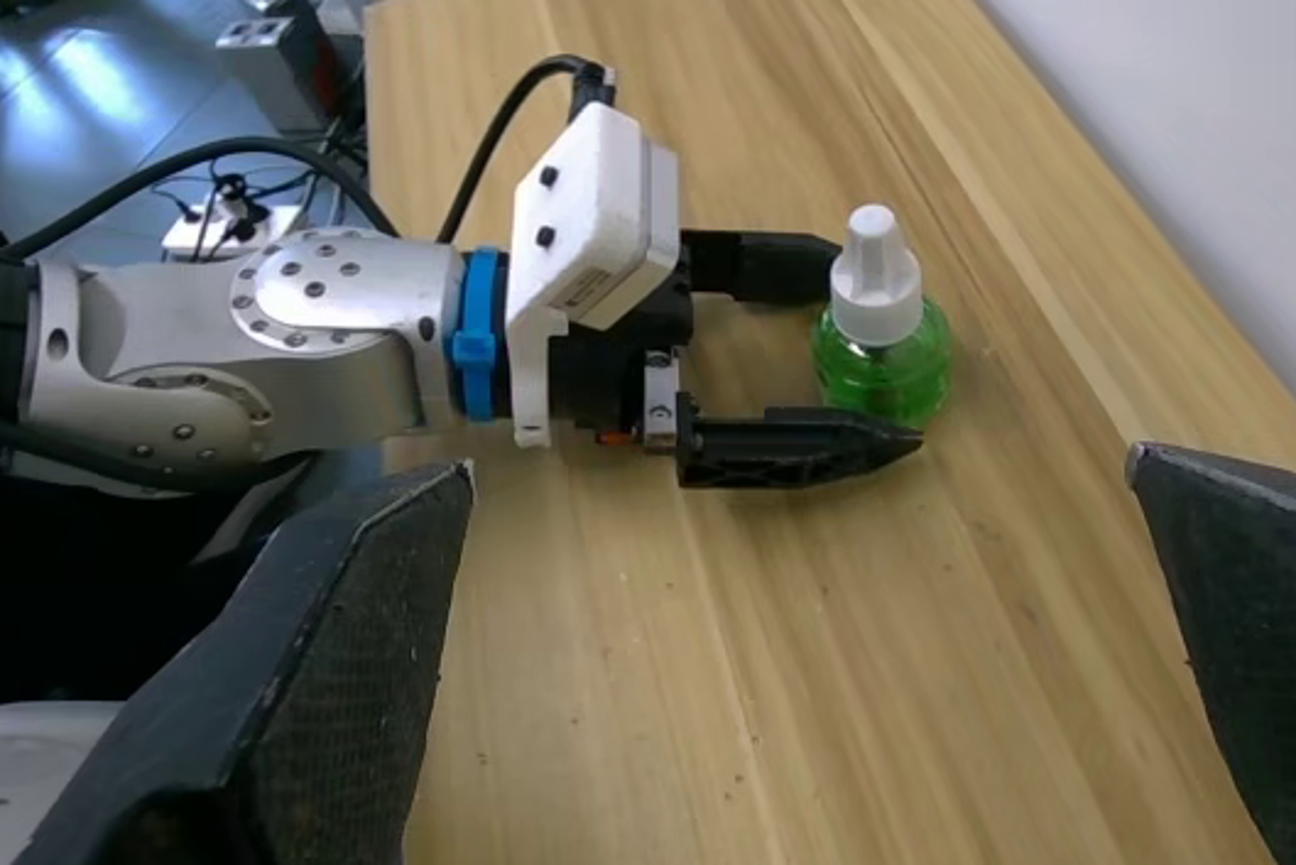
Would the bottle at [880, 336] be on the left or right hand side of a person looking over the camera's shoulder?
right
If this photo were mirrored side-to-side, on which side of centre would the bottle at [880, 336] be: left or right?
left
